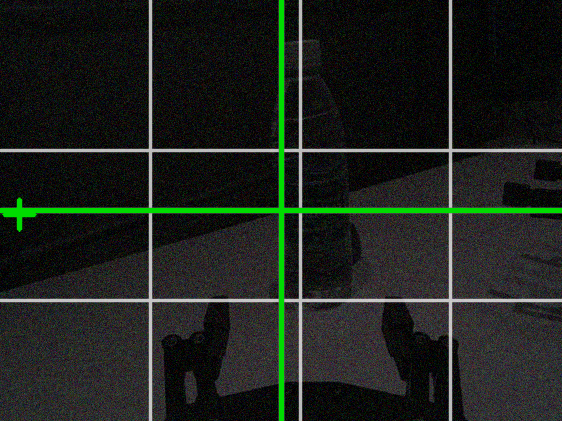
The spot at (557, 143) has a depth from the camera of 0.997 m.
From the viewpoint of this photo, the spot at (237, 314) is 0.377 m away.
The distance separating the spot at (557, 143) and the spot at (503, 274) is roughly 0.823 m.
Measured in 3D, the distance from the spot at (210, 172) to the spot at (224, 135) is 0.103 m.
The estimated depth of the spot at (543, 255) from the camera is 0.407 m.
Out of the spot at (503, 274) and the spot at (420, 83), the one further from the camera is the spot at (420, 83).
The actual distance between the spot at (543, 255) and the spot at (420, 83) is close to 1.092 m.
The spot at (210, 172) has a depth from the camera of 1.025 m.
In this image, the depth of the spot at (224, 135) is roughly 1.016 m.
